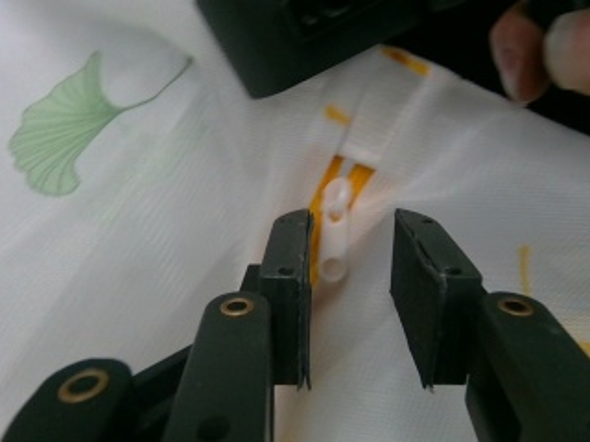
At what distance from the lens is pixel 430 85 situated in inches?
4.21

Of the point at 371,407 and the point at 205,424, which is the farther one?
the point at 371,407

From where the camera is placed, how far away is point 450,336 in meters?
0.071

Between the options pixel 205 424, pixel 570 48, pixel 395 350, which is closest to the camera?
pixel 205 424

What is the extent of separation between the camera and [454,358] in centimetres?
7.2

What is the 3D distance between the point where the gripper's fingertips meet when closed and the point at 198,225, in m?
0.045

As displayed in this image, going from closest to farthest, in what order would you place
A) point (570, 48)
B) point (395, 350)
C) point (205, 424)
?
point (205, 424), point (570, 48), point (395, 350)

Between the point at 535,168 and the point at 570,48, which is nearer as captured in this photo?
the point at 570,48

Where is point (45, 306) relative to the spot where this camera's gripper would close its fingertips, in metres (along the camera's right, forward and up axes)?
(-0.094, 0.017, -0.020)

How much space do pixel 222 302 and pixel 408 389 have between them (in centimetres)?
7.3

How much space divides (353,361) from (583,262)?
0.071 m

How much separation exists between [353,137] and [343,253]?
32mm

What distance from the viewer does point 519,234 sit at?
0.361 feet

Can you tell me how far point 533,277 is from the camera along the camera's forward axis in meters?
0.111

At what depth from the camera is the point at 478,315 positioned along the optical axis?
2.68 inches

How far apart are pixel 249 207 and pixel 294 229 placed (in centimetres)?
2.9

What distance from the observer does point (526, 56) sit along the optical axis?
0.100m

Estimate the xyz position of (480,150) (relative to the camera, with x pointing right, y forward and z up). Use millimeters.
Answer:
(52, 109, 20)

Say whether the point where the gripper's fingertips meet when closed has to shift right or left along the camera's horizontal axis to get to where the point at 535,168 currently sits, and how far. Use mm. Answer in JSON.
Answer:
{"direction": "right", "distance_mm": 52}

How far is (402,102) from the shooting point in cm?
10.9

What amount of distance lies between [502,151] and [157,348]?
0.110m

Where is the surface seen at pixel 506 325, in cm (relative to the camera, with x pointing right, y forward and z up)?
(3.3, 6.2, -1.6)

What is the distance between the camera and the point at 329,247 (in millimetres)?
110

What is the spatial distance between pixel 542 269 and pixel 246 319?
3.56 inches

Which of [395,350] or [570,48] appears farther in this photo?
[395,350]

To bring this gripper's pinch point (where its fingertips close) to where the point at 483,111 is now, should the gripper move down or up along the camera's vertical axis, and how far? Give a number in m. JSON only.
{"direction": "up", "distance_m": 0.038}

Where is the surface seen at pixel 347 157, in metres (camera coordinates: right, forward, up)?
(0.015, 0.112, 0.018)
